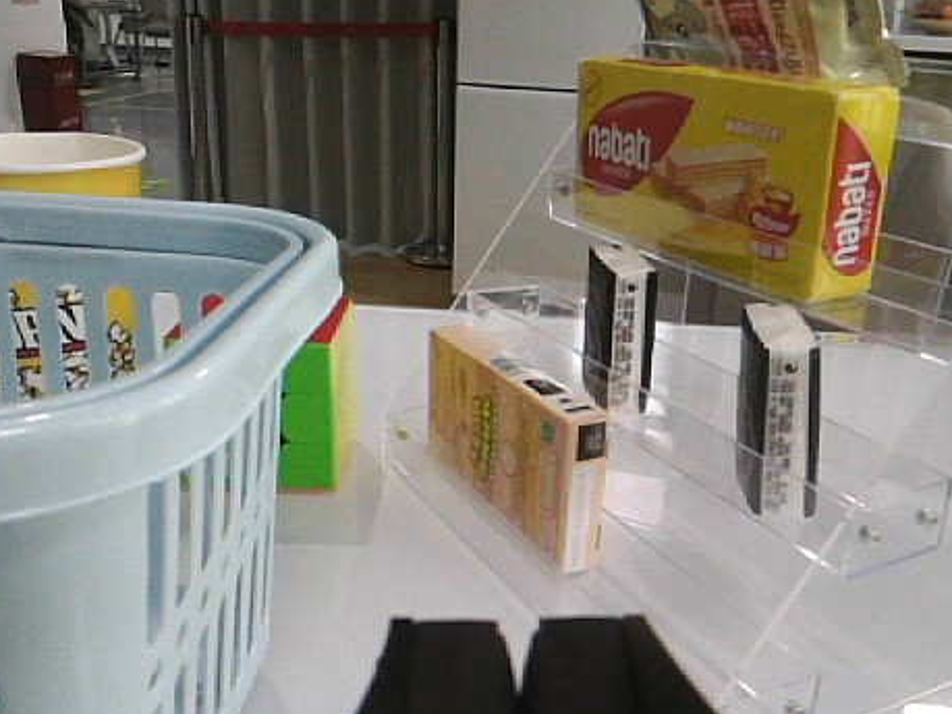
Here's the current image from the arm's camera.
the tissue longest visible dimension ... 3.3 inches
